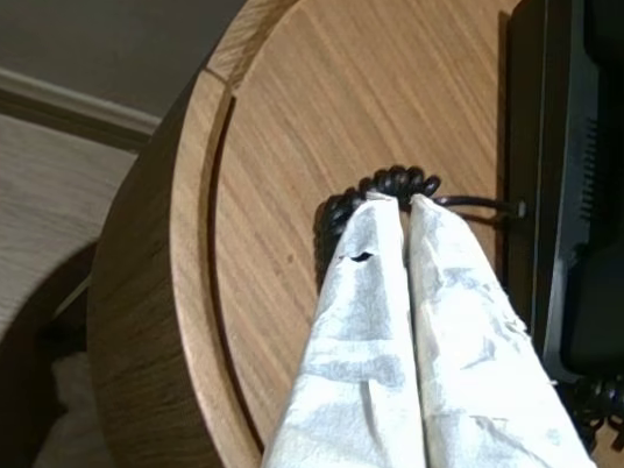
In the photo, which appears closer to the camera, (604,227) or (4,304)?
(604,227)

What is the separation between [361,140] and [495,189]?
0.080 metres

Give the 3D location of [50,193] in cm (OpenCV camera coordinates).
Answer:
(-31.0, -4.7, 91.0)

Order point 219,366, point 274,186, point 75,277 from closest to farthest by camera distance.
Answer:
point 219,366
point 274,186
point 75,277

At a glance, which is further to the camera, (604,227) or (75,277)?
(75,277)

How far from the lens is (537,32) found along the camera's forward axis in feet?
1.290

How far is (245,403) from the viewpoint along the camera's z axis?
29.0cm

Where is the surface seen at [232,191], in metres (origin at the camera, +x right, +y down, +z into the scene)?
(-0.033, -0.017, 0.318)

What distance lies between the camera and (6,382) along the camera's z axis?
82.8cm

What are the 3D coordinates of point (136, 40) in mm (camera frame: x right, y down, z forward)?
(-174, -193, 764)

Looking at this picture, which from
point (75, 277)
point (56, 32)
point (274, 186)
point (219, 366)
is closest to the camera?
point (219, 366)

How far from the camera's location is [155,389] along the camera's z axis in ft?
1.033

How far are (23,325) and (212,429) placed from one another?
64.9cm

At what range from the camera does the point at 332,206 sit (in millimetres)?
324

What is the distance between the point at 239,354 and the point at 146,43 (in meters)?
0.550

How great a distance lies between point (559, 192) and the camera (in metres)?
0.344

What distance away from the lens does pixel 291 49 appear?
35.5cm

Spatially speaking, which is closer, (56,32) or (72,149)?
(56,32)

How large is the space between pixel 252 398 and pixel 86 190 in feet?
2.284

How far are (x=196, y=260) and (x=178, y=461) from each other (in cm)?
8.6

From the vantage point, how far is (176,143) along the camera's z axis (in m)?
0.308

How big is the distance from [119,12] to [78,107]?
202 millimetres

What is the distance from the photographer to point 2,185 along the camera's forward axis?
0.886 m
